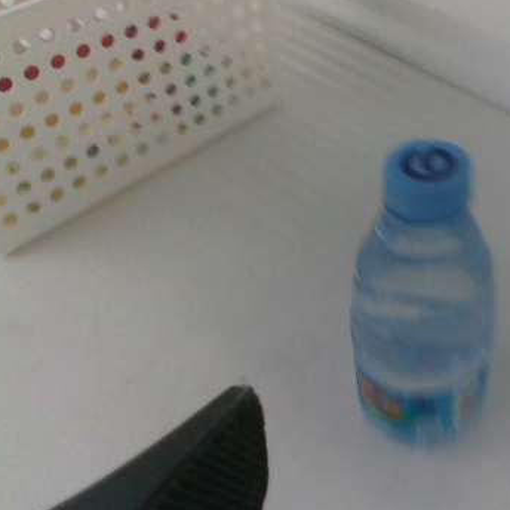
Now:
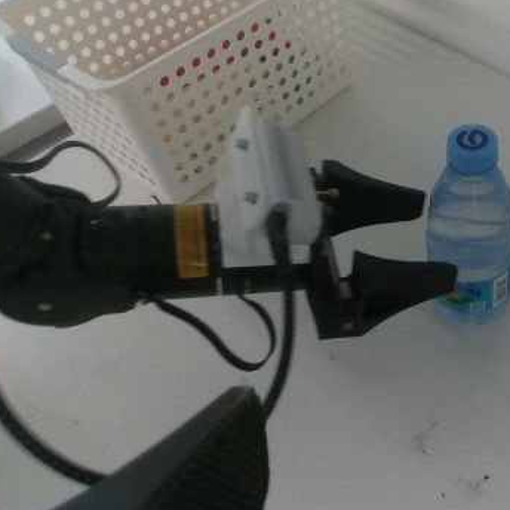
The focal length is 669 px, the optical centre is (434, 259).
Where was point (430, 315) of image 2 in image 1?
[358, 438]
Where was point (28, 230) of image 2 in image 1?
moved
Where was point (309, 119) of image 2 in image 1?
[217, 144]
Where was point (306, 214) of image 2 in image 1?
moved
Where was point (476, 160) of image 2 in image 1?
[432, 199]
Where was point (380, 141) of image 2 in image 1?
[310, 176]
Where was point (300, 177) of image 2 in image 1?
moved
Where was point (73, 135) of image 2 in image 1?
out of view
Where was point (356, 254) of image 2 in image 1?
moved
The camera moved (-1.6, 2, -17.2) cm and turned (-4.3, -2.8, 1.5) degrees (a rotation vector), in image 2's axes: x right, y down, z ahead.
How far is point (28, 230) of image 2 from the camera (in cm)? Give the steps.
Same point in image 1: it moved, so can't triangulate
Estimated depth ≈ 32.4 cm
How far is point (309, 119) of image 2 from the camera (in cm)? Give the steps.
Same point in image 1: (217, 144)
Lens distortion: small
Without the rotation = (217, 144) rotated by (4.3, 2.8, -1.5) degrees = (246, 99)
Parallax in x = 246 - 309 = -63 px
Pixels from centre = 246 - 434 = -188 px
Depth = (focal length × move right - pixels from centre × move ahead) / parallax = (669 × (-1.6) - (-188) × (-17.2)) / (-63) = (-1070.4 - 3233.6) / (-63) = -4304 / (-63) = 68.3 cm
